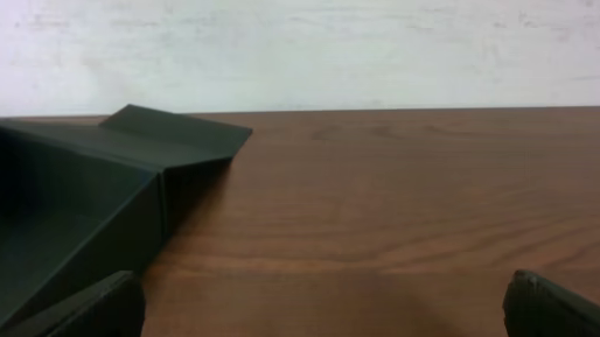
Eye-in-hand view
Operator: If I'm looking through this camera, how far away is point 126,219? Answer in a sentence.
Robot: Point 126,219 lies at roughly 30.0cm from the camera.
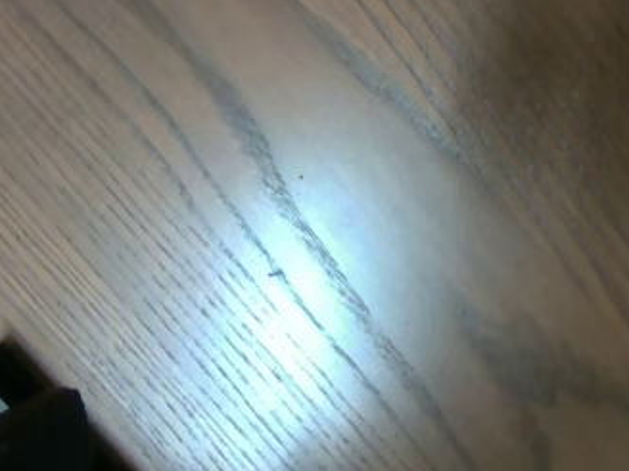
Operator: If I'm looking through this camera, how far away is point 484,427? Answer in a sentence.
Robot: Point 484,427 lies at roughly 24.1cm from the camera.
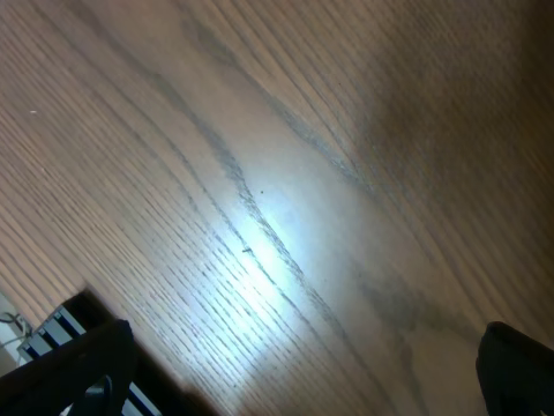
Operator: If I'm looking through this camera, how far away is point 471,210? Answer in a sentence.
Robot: Point 471,210 lies at roughly 20.9cm from the camera.
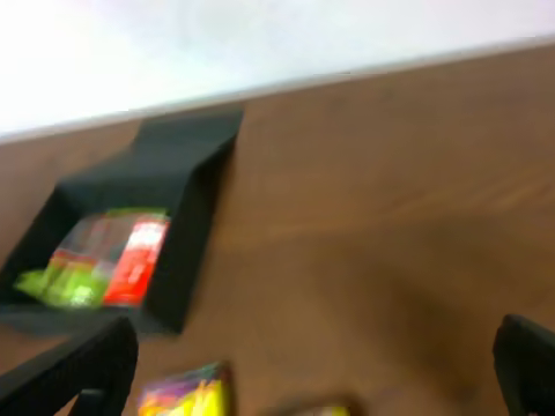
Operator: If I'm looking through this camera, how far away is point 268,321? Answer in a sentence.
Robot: Point 268,321 lies at roughly 40.3cm from the camera.
